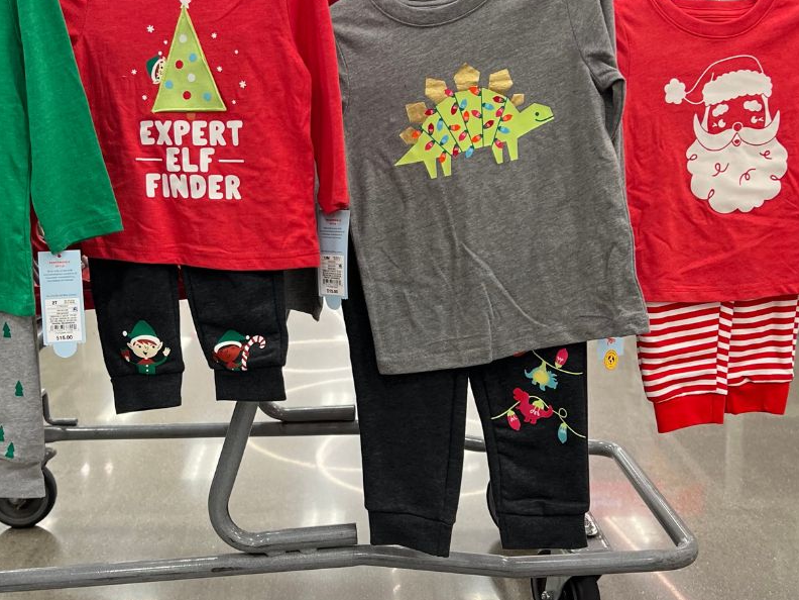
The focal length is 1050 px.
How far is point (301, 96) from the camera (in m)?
0.958
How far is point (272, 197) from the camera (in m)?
0.961
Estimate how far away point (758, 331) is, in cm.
112.9
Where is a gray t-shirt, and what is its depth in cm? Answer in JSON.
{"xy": [487, 159], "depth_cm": 98.7}
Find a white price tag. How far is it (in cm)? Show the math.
Position in the image: (62, 300)
Edges: (58, 254), (66, 357)
Apparent size = √((66 - 58)² + (357 - 254)²) = 103 px
True size ≈ 9.1 cm
Depth = focal length · true size / apparent size = 1050 · 9.1 / 103 = 92.8 cm
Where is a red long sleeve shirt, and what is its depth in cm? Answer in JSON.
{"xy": [212, 94], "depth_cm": 95.4}
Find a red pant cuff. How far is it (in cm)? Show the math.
Position in the image: (689, 411)
Edges: (656, 417), (725, 402)
Apparent size = √((725 - 656)² + (417 - 402)²) = 71 px
True size ≈ 7.5 cm
Depth = focal length · true size / apparent size = 1050 · 7.5 / 71 = 110.9 cm
